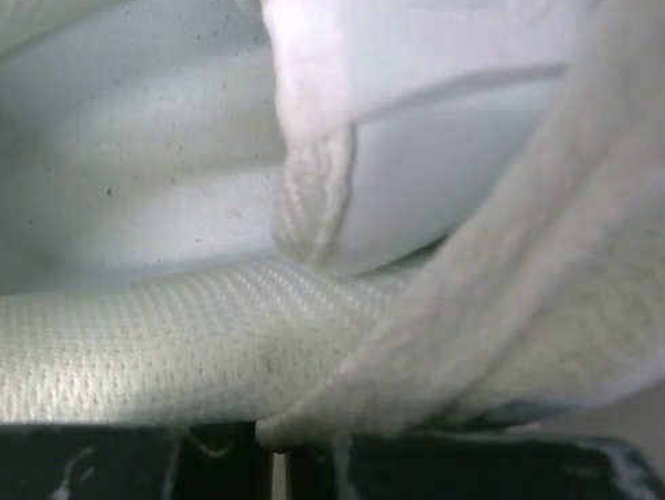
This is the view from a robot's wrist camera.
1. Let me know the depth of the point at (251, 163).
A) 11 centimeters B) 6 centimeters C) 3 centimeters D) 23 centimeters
A) 11 centimeters
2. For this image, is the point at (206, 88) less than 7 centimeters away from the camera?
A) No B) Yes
A) No
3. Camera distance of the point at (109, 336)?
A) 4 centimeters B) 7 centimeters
B) 7 centimeters
